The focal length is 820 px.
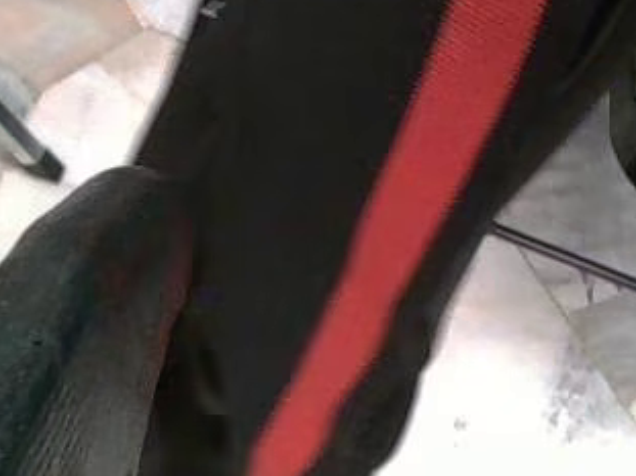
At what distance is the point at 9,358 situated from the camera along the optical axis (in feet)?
0.21

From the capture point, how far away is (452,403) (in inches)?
32.94

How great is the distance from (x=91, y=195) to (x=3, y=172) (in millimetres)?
804

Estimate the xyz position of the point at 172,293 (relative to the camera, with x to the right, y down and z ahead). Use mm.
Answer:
(-16, 6, 96)

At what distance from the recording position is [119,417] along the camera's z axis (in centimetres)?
7.8

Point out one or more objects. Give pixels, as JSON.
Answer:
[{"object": "striped garment", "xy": [428, 107]}]

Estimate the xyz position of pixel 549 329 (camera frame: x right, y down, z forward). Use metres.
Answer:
(0.258, 0.103, 0.908)

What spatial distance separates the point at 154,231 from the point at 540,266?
2.948 feet

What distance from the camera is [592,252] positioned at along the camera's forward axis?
102.5 centimetres

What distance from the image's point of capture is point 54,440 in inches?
2.56

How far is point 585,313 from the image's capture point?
0.93 meters

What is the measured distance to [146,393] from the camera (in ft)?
0.29

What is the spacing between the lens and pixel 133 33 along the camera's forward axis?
947mm
